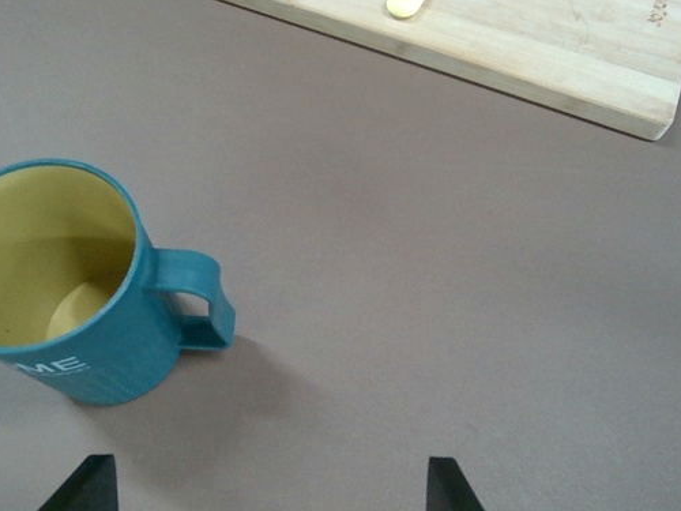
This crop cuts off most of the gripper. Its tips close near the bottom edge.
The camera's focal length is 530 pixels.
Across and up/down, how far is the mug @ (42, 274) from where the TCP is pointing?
left 12.2 cm, up 6.0 cm
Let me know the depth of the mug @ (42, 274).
26.5 cm
